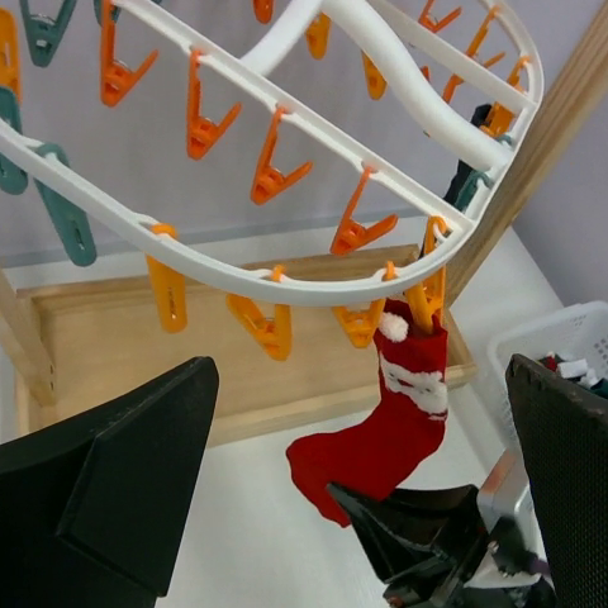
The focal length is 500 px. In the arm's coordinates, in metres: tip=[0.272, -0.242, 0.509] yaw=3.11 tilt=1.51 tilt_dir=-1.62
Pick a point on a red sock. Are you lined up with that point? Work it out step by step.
Red sock: pixel (374, 455)
Spot straight below the gripper: (255, 584)
Gap right in the picture ≈ 0.062 m
Gap up in the picture ≈ 0.053 m
Picture right, in the arm's axes = (cos(yaw), sin(yaw)) = (cos(3.11), sin(3.11)) = (-1.000, 0.032)
Picture up, in the arm's axes = (-sin(yaw), cos(yaw)) = (-0.032, -1.000)
Move = gap right · picture right + gap up · picture up = 0.062 · (-1.000, 0.032) + 0.053 · (-0.032, -1.000) = (-0.064, -0.051) m
New position = tip + move = (0.272, -0.242) + (-0.064, -0.051) = (0.208, -0.293) m
Distance to move = √((-0.064)² + (-0.051)²) = 0.082 m
Lined up (within 0.02 m)? 0.082 ≥ 0.02, so no
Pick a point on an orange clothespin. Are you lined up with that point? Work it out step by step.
Orange clothespin: pixel (269, 180)
Spot straight below the gripper: (255, 584)
Gap right in the picture ≈ -0.039 m, ignoring height (the point only appears right of the landing spot because of the viewpoint)
Gap up in the picture ≈ 0.190 m
Picture right, in the arm's axes = (cos(yaw), sin(yaw)) = (cos(3.11), sin(3.11)) = (-1.000, 0.032)
Picture up, in the arm's axes = (-sin(yaw), cos(yaw)) = (-0.032, -1.000)
Move = gap right · picture right + gap up · picture up = -0.039 · (-1.000, 0.032) + 0.190 · (-0.032, -1.000) = (0.033, -0.191) m
New position = tip + move = (0.272, -0.242) + (0.033, -0.191) = (0.305, -0.433) m
Distance to move = √(0.033² + (-0.191)²) = 0.194 m
Lined up (within 0.02 m)? 0.194 ≥ 0.02, so no
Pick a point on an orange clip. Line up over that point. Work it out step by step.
Orange clip: pixel (117, 79)
Spot straight below the gripper: (255, 584)
Gap right in the picture ≈ -0.150 m
Gap up in the picture ≈ 0.247 m
Picture right, in the arm's axes = (cos(yaw), sin(yaw)) = (cos(3.11), sin(3.11)) = (-1.000, 0.032)
Picture up, in the arm's axes = (-sin(yaw), cos(yaw)) = (-0.032, -1.000)
Move = gap right · picture right + gap up · picture up = -0.150 · (-1.000, 0.032) + 0.247 · (-0.032, -1.000) = (0.142, -0.252) m
New position = tip + move = (0.272, -0.242) + (0.142, -0.252) = (0.414, -0.494) m
Distance to move = √(0.142² + (-0.252)²) = 0.289 m
Lined up before moving (within 0.02 m)? 0.289 ≥ 0.02, so no
